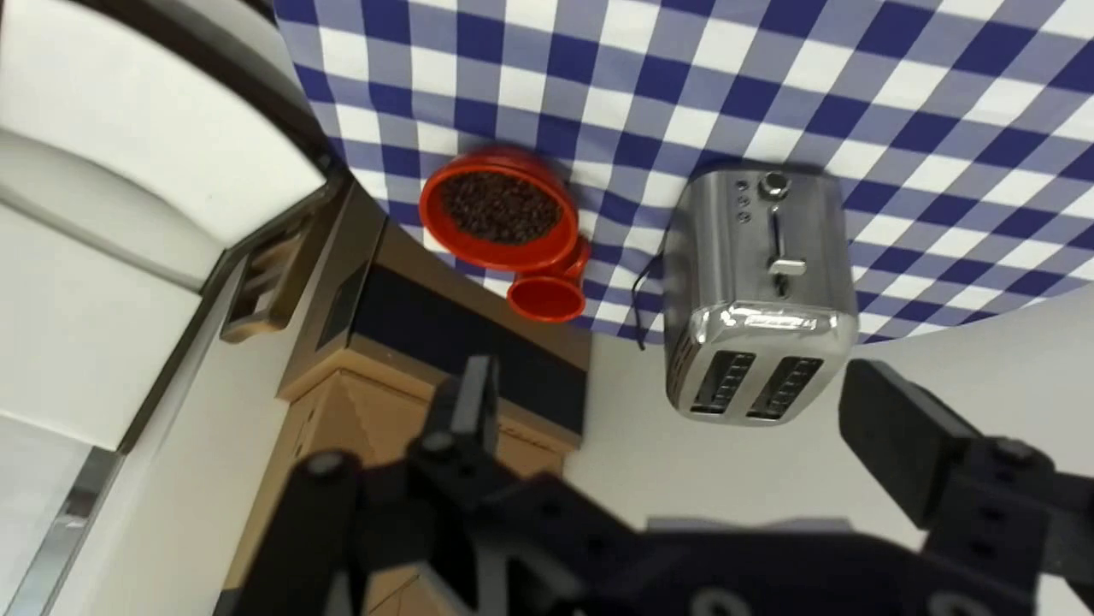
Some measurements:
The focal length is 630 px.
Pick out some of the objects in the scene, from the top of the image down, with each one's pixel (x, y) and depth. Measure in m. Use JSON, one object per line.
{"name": "blue checkered tablecloth", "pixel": [957, 136], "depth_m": 0.561}
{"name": "white chair", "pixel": [141, 163], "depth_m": 1.034}
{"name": "red bowl", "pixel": [541, 253], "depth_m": 0.692}
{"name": "red cup", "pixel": [553, 293], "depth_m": 0.751}
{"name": "cardboard box", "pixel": [385, 309], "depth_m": 1.104}
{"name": "silver toaster", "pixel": [761, 313], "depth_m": 0.534}
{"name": "cardboard box", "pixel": [373, 420], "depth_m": 1.085}

